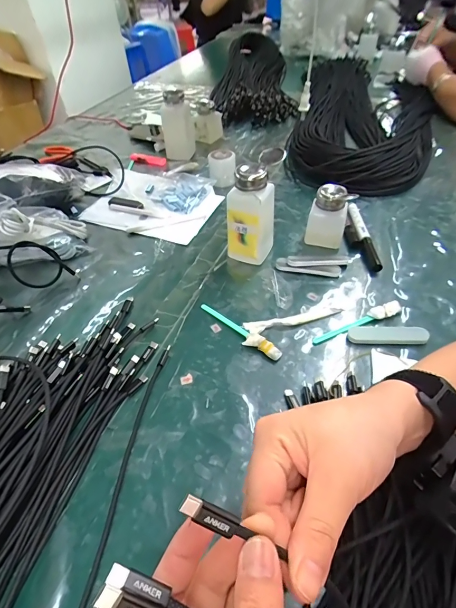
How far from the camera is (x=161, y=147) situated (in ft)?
2.54

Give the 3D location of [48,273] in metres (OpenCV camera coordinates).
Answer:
(-0.270, -0.046, 0.513)

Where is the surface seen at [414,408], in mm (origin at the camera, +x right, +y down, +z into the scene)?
(112, 63, 205)

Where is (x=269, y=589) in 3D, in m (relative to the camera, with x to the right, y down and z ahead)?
(0.016, 0.112, 0.134)

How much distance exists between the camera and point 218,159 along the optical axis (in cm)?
62.4

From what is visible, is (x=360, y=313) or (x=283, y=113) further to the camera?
(x=283, y=113)

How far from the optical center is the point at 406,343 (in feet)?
1.24

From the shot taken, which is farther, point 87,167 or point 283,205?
point 87,167

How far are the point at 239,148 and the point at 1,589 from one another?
2.576 ft

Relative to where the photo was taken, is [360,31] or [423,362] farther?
[360,31]

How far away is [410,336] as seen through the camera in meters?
0.38

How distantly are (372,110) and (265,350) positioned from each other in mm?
911

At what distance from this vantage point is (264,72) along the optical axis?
109.2 cm

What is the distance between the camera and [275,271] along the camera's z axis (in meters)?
0.47

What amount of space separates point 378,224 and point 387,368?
0.907 feet

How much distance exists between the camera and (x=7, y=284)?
1.599 ft

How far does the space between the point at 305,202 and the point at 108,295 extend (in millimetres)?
367

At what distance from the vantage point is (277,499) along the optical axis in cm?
16.8

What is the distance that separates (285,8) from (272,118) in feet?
2.66

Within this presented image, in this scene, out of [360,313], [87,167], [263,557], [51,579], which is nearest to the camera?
[263,557]

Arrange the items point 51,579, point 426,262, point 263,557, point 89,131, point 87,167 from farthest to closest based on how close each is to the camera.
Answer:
point 89,131, point 87,167, point 426,262, point 51,579, point 263,557

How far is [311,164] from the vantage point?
650 millimetres

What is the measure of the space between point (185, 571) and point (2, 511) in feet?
0.64
